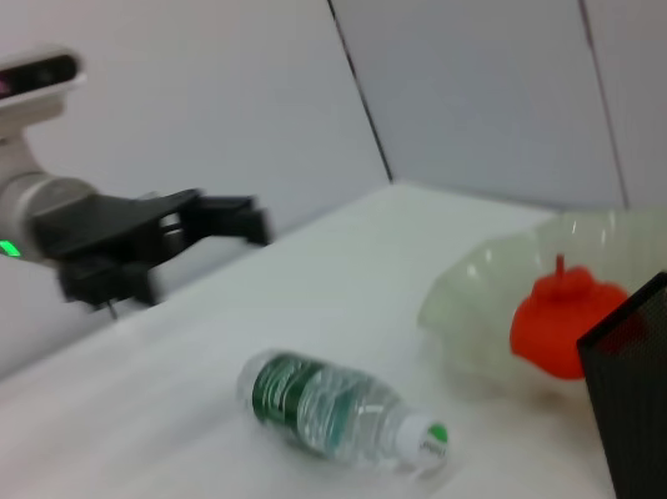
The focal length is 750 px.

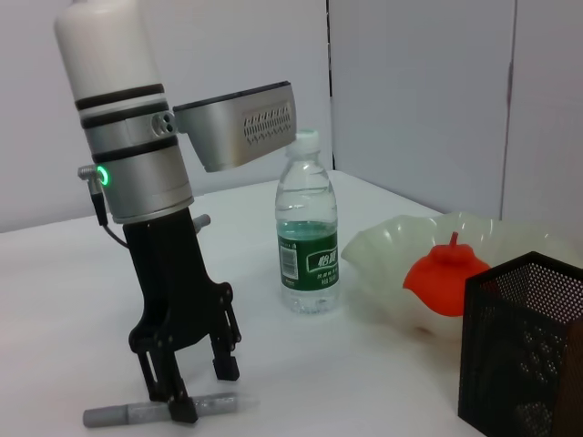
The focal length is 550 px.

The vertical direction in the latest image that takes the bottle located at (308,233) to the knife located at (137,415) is down.
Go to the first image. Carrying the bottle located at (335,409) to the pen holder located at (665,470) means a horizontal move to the right in the frame.
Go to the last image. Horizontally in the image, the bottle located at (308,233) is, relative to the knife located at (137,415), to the right.
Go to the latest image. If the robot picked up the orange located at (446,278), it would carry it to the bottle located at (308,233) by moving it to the left in the frame.
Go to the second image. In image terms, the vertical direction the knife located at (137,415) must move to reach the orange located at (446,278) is up.
